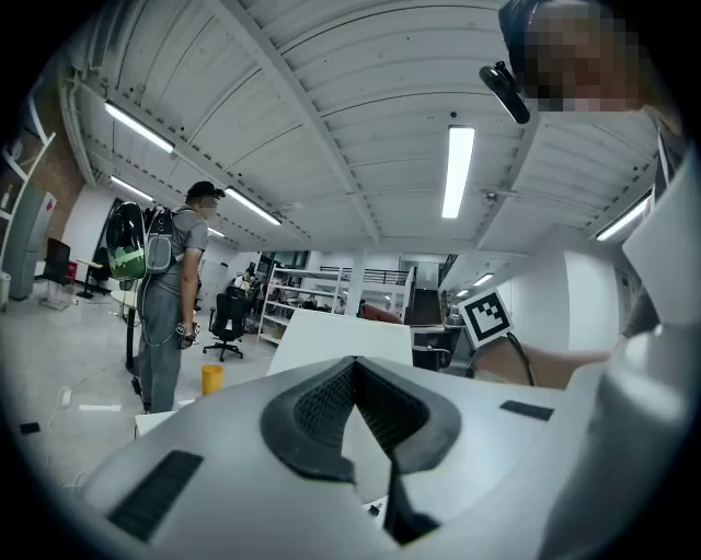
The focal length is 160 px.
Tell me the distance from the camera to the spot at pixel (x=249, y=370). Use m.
about 2.05 metres
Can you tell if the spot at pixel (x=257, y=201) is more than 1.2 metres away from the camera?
yes
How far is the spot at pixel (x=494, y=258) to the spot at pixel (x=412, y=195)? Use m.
about 2.78 metres
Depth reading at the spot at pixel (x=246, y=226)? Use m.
about 4.00 metres
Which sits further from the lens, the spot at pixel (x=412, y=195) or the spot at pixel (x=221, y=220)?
the spot at pixel (x=221, y=220)
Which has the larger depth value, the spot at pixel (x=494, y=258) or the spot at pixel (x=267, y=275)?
the spot at pixel (x=267, y=275)
